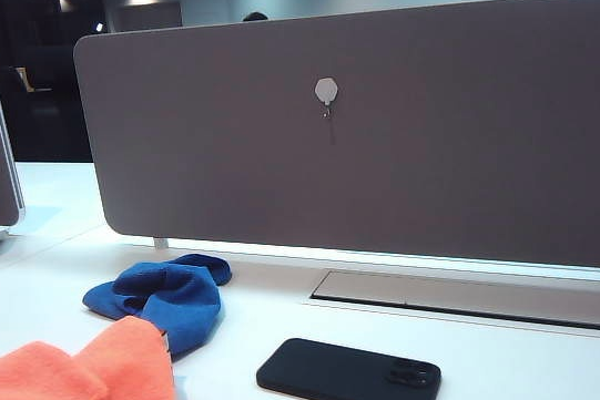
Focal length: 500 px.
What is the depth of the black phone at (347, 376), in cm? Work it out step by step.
True size ≈ 16.3 cm
Edge pixels: (268, 358), (434, 396)
Size in pixels = √((434 − 268)² + (396 − 358)²) = 170 px
Depth = focal length × true size / size in pixels = 500 × 16.3 / 170 = 47.9 cm
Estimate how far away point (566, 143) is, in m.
0.608
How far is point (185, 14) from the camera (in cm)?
504.8
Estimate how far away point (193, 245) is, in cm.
87.3
